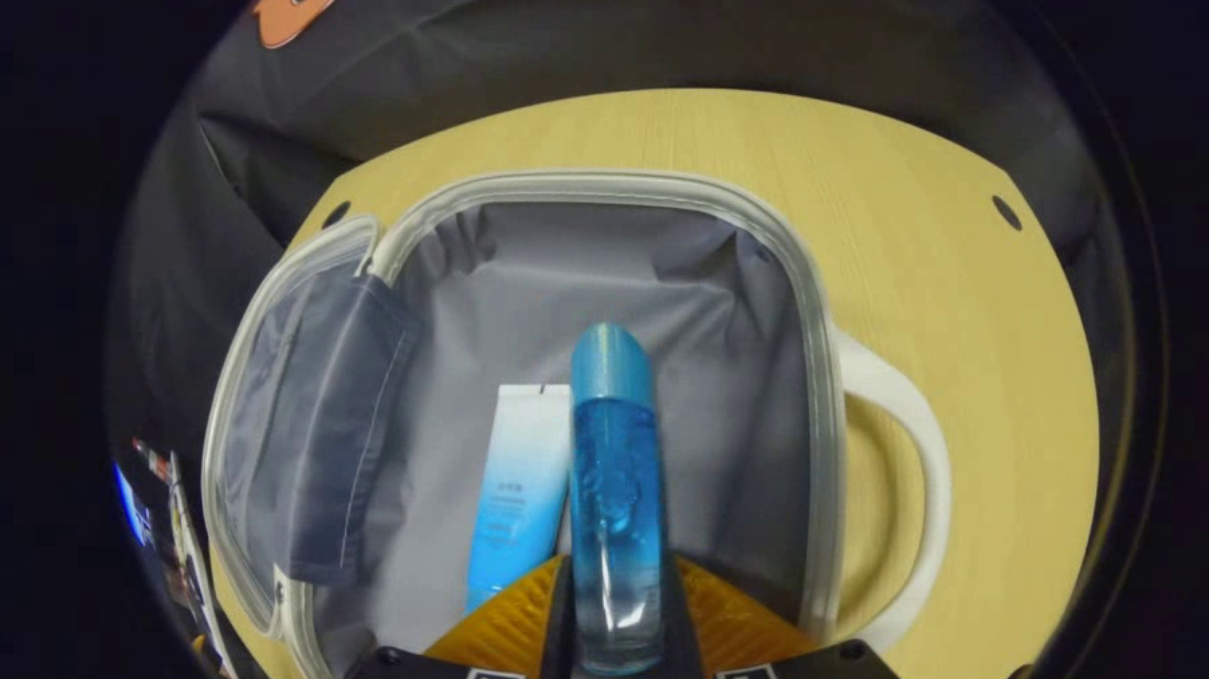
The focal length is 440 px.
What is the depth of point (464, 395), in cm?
24.0
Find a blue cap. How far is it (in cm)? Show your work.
Location: (611, 365)
Endpoints: (572, 366), (650, 366)
Span in pixels = 650 - 572 = 78 px
Real span ≈ 3.3 cm
Distance = focal length · real span / span in pixels = 440 · 3.3 / 78 = 18.6 cm
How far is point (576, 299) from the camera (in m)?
0.247
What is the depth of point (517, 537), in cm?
17.9
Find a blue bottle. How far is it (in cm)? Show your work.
Location: (617, 466)
Endpoints: (571, 500), (661, 497)
Span in pixels = √((661 - 571)² + (500 - 497)²) = 90 px
Real span ≈ 3.2 cm
Distance = focal length · real span / span in pixels = 440 · 3.2 / 90 = 15.6 cm
